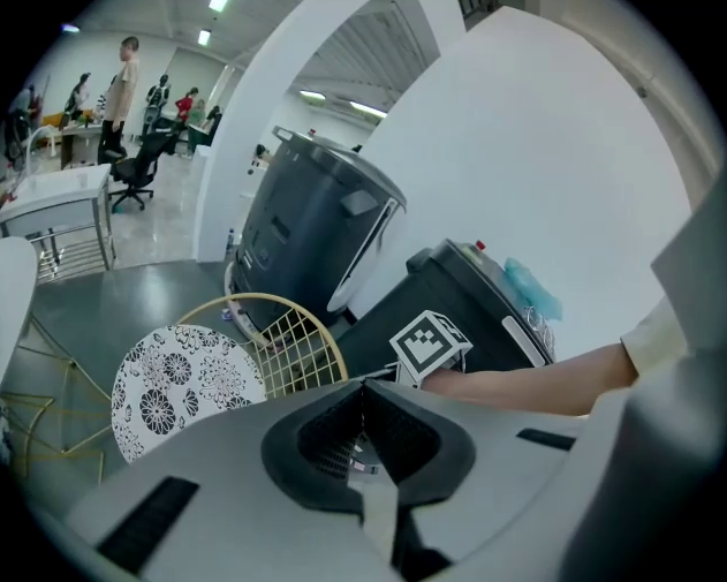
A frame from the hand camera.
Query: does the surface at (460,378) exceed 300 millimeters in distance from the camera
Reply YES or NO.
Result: NO
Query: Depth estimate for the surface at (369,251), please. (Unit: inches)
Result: approx. 36.2 inches
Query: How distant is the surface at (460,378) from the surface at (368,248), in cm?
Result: approx. 78.0 centimeters
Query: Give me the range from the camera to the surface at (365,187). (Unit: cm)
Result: approx. 56.3 centimeters
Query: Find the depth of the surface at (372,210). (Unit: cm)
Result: approx. 68.0 centimeters
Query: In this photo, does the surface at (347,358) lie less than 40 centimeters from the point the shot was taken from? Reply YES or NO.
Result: NO
